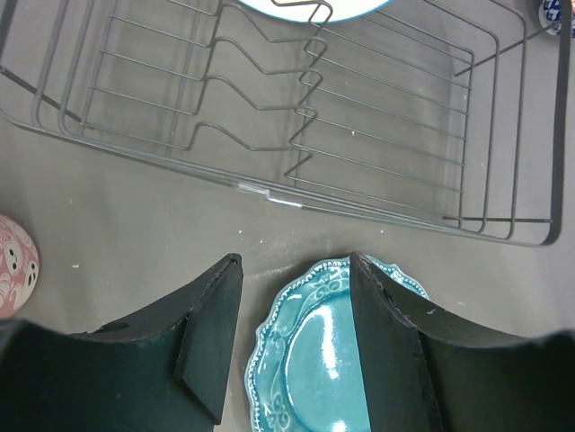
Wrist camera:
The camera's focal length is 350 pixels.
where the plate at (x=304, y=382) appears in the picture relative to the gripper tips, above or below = below
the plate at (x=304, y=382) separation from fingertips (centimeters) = 20.8
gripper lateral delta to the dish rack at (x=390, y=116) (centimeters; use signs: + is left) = -10.3
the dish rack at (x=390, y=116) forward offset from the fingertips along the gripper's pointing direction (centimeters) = 24.7
